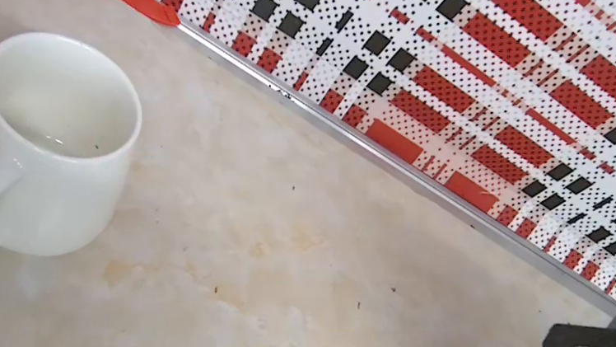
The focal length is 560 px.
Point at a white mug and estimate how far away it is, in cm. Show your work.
Pixel: (21, 208)
Opposite edges: (13, 250), (77, 41)
Apparent size = sqrt((77 - 13)^2 + (250 - 41)^2) = 219 px
Real size ≈ 11.3 cm
Distance from the camera = focal length * real size / apparent size = 560 * 11.3 / 219 = 28.9 cm
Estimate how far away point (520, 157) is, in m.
0.61
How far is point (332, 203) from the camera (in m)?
0.49
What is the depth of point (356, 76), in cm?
57.5
